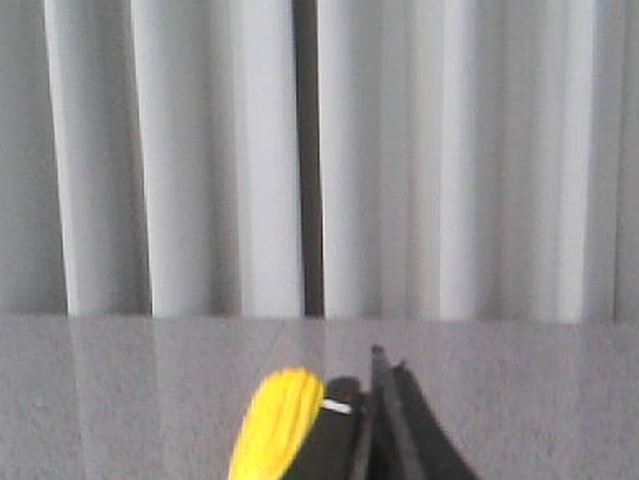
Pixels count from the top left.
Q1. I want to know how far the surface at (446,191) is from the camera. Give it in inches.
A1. 29.6 inches.

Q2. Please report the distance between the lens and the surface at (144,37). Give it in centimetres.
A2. The surface at (144,37) sits about 76.2 centimetres away.

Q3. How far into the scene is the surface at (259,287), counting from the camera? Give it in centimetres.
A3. Close to 82.1 centimetres.

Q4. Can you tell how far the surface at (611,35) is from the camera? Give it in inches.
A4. Depth: 27.6 inches.

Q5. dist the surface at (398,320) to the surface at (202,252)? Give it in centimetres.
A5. I get 20.9 centimetres.

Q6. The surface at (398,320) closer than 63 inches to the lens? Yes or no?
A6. yes

